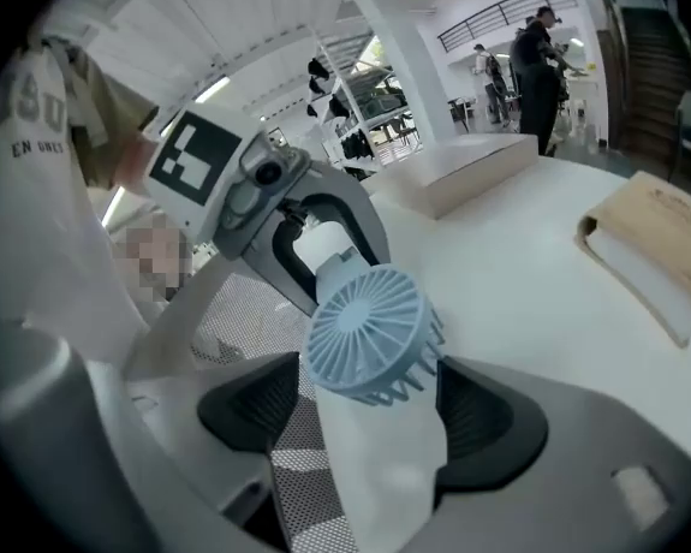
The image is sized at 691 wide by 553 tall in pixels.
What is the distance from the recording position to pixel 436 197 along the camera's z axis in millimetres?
232

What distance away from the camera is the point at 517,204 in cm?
18.3

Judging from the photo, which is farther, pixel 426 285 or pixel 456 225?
pixel 456 225

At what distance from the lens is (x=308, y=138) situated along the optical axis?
4347 mm

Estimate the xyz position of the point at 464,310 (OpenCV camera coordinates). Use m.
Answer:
(0.108, 0.033, 0.144)

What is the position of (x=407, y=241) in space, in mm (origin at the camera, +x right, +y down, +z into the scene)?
(93, -53, 256)

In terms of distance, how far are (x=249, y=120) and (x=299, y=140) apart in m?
5.770

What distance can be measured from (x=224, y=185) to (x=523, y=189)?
397 mm

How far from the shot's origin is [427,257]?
0.698 ft

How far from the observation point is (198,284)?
8.33 inches

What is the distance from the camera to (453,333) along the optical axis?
13.7 centimetres

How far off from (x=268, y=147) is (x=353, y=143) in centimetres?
179.4

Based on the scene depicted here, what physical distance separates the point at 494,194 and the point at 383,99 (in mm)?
1542

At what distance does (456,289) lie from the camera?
6.42 inches

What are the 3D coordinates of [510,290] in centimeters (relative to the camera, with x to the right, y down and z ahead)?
(15.2, 1.5, 12.9)

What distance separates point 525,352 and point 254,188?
9.62 inches

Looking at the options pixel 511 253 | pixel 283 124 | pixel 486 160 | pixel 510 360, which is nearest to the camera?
pixel 510 360

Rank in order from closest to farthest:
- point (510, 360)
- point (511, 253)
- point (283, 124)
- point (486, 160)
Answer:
point (510, 360)
point (511, 253)
point (486, 160)
point (283, 124)

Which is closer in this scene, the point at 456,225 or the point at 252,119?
the point at 252,119

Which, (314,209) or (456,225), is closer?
(314,209)

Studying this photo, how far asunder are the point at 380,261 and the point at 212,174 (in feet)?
0.493

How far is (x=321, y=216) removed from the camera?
0.176 m

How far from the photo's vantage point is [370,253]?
5.66 inches
